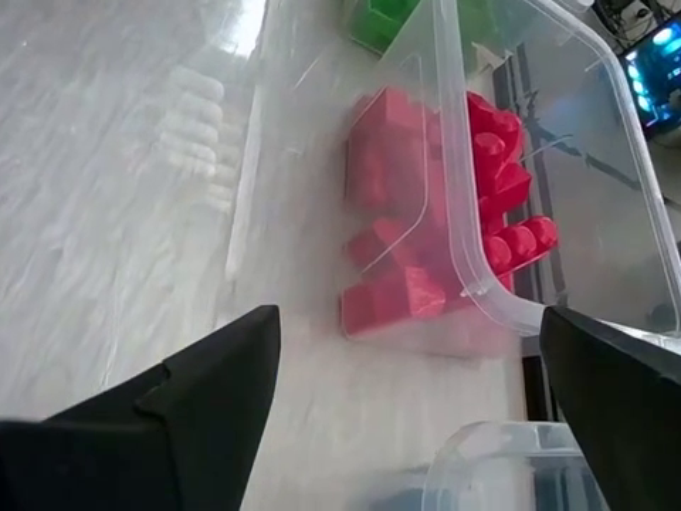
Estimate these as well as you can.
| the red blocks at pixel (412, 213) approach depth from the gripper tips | 16.1cm |
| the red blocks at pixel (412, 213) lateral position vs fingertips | Right 1.6cm |
